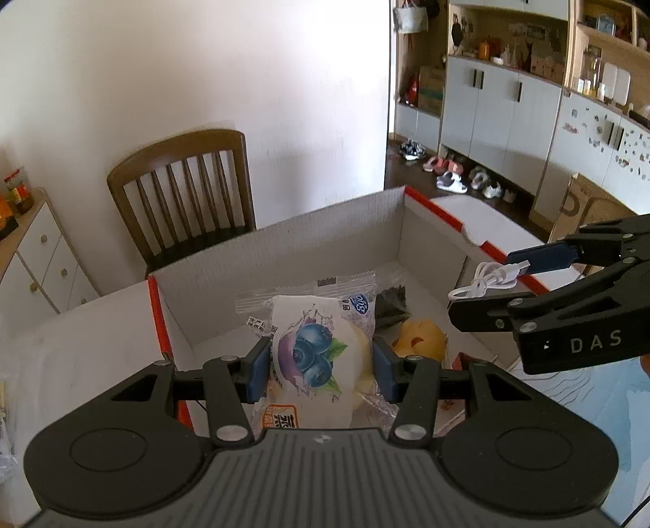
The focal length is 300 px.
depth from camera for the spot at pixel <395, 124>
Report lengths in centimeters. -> about 274.2 cm
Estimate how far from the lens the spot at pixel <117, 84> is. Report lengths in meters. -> about 0.610 m
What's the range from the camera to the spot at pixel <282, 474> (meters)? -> about 0.048 m
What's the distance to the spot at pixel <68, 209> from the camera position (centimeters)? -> about 74.0 cm
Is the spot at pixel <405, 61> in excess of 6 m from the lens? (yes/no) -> no
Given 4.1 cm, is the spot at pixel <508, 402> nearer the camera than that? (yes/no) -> no
